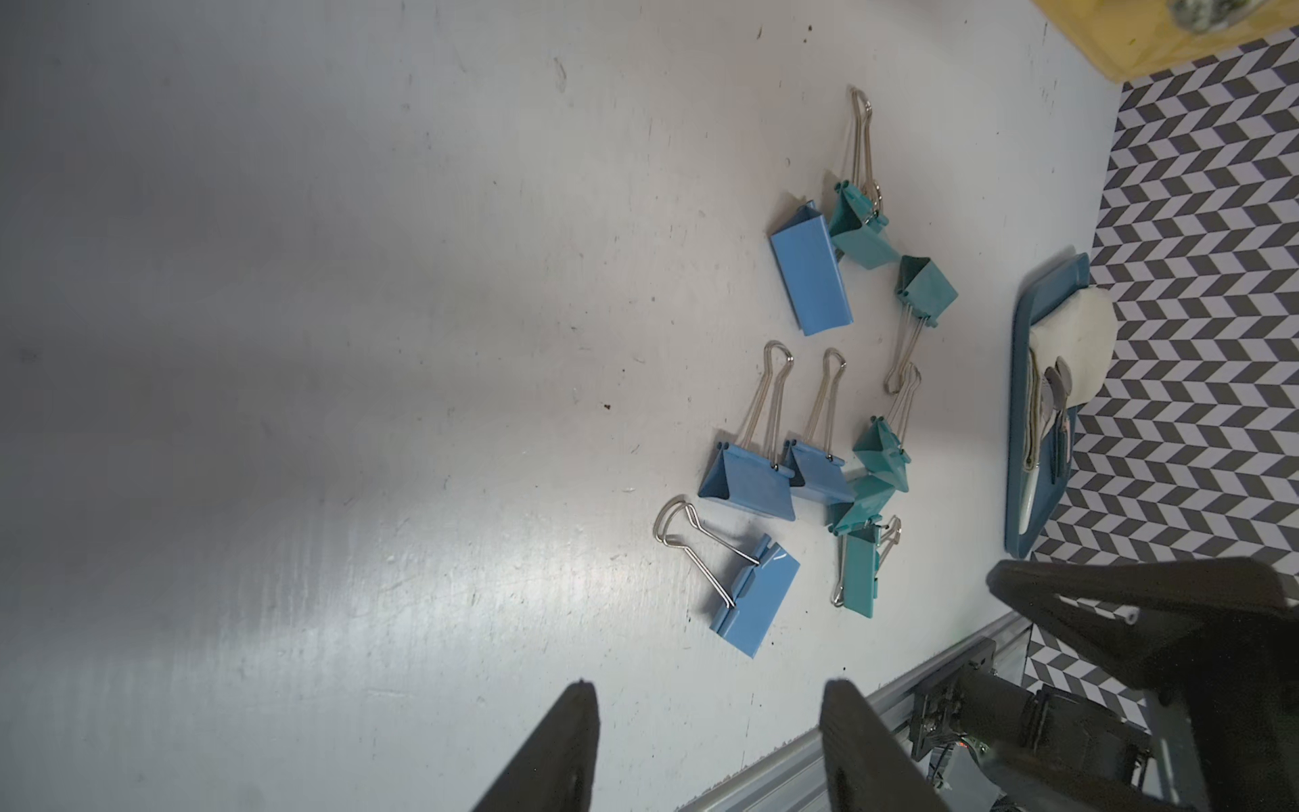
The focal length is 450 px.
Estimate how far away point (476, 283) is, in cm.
13.8
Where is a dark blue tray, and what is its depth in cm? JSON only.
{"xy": [1066, 277], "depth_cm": 50.9}
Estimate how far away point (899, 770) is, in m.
0.063
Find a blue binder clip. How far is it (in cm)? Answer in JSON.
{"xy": [746, 480], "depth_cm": 21.3}
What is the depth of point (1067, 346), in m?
0.515
